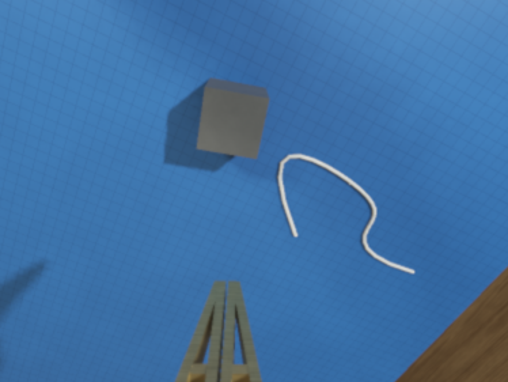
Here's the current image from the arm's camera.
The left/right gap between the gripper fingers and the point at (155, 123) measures 7.8 centimetres to the left.
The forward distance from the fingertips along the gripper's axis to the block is 18.5 centimetres.
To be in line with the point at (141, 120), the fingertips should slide 9.0 centimetres to the left.
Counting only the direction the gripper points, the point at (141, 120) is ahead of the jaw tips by 23.3 centimetres.
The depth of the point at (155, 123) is 31.8 centimetres.
